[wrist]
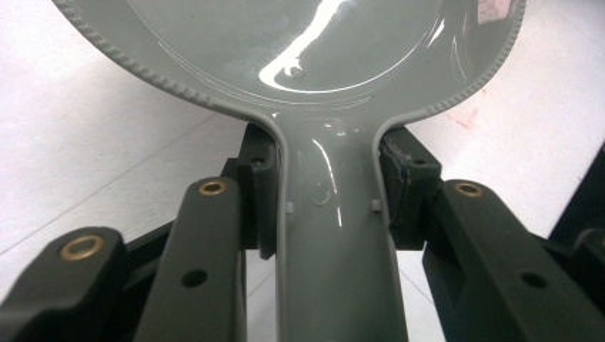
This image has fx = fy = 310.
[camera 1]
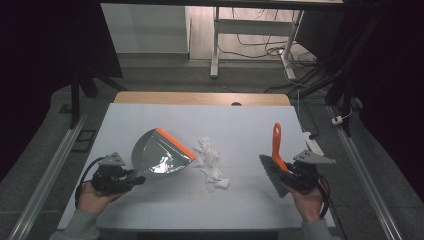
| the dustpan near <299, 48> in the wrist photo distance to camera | 11.6 cm |
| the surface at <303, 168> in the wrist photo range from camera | 9.1 cm |
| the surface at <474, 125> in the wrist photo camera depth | 21.4 cm |
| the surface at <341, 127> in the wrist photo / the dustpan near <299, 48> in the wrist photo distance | 4.0 cm |
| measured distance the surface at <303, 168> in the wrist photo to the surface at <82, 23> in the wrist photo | 7.1 cm |
